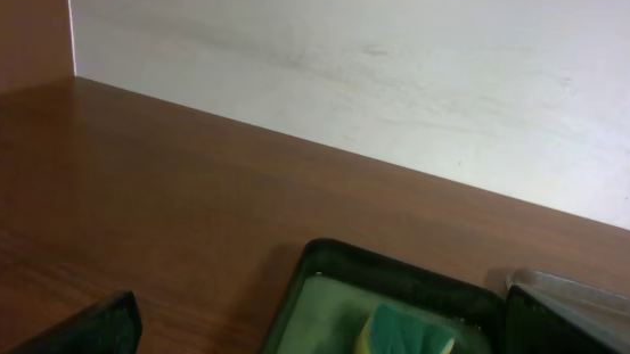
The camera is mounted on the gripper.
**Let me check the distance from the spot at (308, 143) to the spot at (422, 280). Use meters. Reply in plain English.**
That's roughly 0.349 metres.

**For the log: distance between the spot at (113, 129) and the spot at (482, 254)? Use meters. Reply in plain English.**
I get 0.525 metres.

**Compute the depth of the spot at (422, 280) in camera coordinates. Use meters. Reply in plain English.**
It's about 0.333 metres away.

